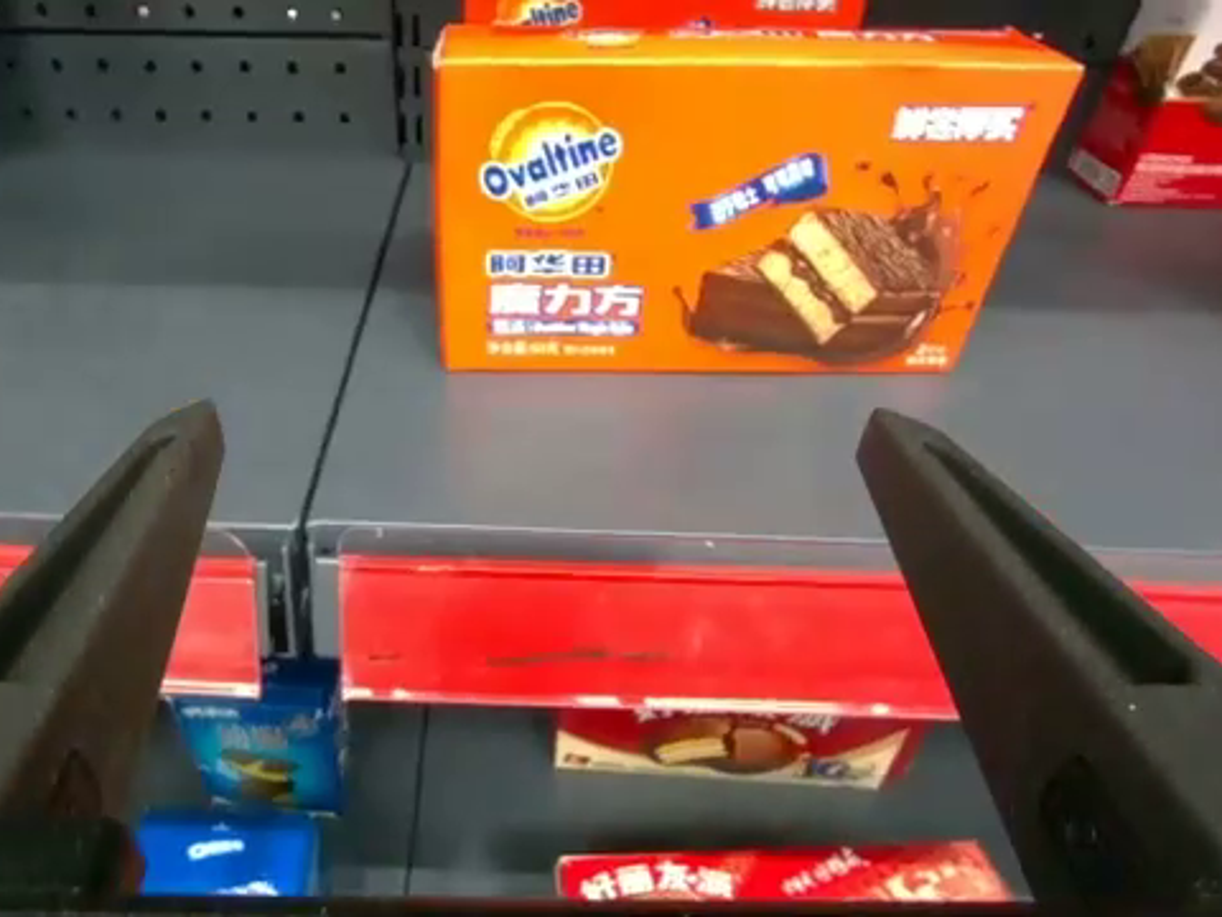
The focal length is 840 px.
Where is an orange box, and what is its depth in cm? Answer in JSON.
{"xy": [731, 199], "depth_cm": 24.5}
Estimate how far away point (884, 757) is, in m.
0.585
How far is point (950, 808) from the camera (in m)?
0.598
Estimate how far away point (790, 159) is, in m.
0.238
